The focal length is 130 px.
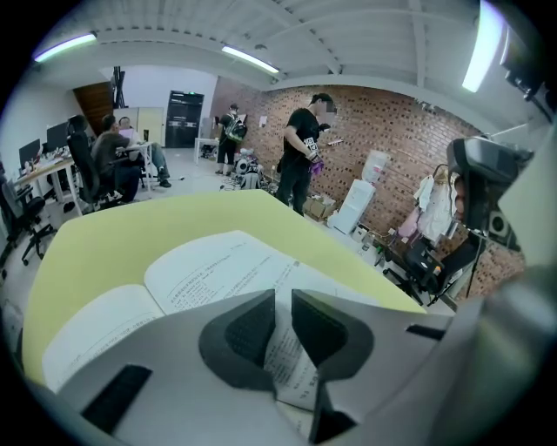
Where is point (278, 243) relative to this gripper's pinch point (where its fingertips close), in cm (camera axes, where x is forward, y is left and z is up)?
(13.7, 1.3, 1.7)

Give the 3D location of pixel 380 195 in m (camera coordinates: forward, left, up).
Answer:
(1.724, -1.519, 0.438)

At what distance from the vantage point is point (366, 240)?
153.7cm

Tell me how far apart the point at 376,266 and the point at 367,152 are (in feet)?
5.526

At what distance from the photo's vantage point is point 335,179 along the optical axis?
217.5 centimetres

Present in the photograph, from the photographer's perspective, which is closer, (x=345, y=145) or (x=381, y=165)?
(x=381, y=165)

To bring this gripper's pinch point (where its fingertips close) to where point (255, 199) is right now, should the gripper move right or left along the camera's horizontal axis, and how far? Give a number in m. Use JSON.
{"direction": "left", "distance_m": 0.085}

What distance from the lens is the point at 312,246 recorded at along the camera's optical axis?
26.5 centimetres

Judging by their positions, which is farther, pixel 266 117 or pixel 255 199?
pixel 266 117

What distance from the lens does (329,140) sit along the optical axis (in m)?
2.058

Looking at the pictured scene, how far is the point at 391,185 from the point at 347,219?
85.2 cm

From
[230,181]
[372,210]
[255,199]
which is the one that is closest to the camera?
[255,199]

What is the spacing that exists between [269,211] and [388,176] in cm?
214.3

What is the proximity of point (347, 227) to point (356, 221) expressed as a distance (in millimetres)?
163

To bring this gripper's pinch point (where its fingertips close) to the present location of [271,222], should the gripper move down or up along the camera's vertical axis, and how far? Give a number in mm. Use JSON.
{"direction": "up", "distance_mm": 57}

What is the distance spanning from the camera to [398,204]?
5.151ft

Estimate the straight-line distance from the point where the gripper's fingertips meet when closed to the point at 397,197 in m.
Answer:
2.275

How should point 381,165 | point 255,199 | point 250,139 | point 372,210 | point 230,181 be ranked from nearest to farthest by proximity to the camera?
point 255,199 → point 381,165 → point 372,210 → point 230,181 → point 250,139

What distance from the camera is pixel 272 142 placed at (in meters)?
2.995

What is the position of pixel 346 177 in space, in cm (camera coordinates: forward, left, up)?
(202.3, -109.6, 79.0)

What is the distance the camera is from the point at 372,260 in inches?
61.28

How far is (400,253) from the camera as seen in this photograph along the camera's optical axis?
5.213 feet

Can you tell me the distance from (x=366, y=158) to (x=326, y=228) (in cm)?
129.2

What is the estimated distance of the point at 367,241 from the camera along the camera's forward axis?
1.527 meters

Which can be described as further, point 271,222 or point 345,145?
point 345,145

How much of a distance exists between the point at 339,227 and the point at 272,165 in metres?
2.247

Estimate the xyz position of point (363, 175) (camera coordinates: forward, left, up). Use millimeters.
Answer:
(1653, -1169, 697)
